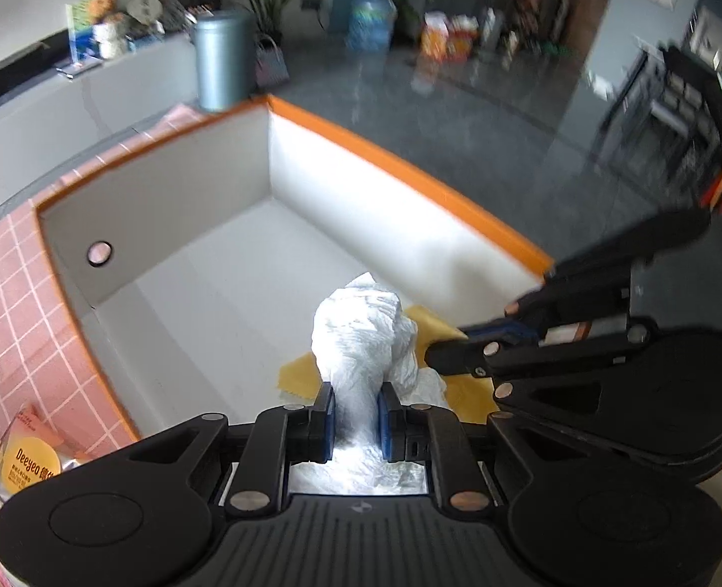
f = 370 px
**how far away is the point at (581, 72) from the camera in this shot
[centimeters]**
I'd say 310.4 centimeters.

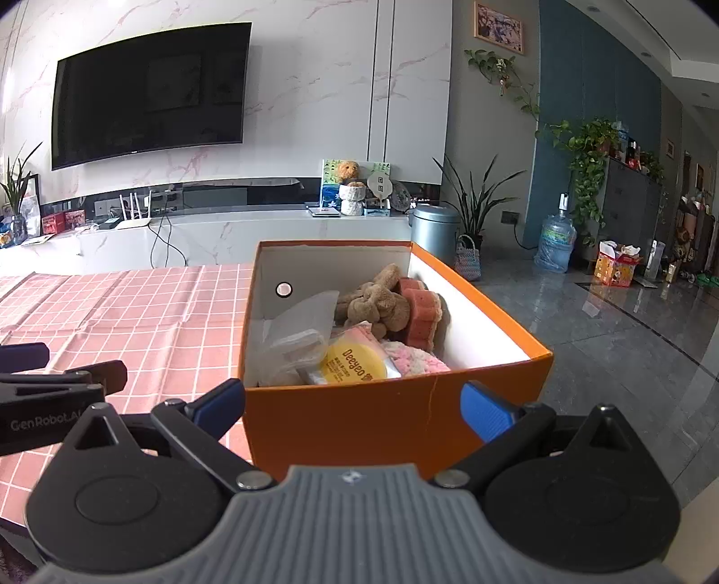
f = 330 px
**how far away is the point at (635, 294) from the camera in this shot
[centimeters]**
I'd say 180.0 centimeters.

